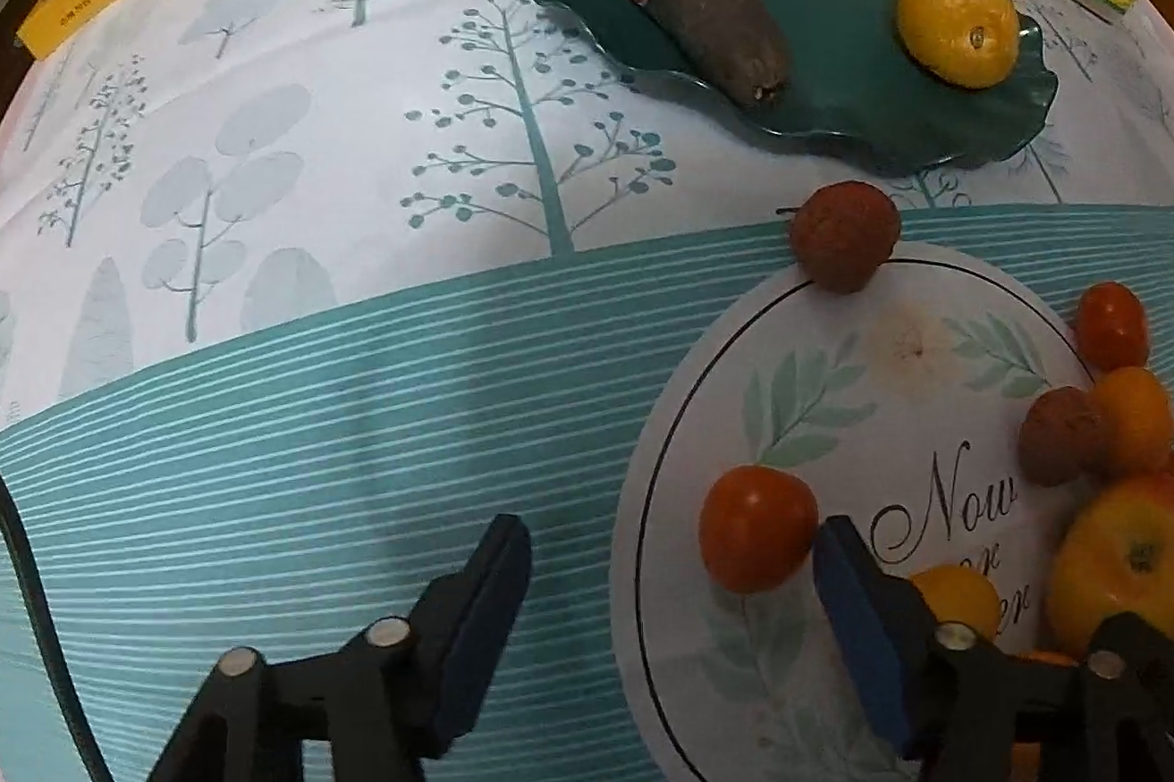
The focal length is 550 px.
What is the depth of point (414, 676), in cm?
6.6
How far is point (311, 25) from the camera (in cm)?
16.2
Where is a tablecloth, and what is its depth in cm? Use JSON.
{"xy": [309, 407], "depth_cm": 13.0}
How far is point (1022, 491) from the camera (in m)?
0.150
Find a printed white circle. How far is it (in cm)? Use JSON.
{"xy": [847, 407], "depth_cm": 14.9}
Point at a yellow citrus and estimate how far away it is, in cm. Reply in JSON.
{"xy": [958, 21], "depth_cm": 14.9}
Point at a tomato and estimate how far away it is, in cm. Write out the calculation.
Pixel: (757, 527)
Edges: (734, 593), (775, 469)
Span in pixels = sqrt((775 - 734)**2 + (593 - 469)**2) = 131 px
Actual span ~ 3.0 cm
Distance = focal length * actual span / span in pixels = 550 * 3.0 / 131 = 12.6 cm
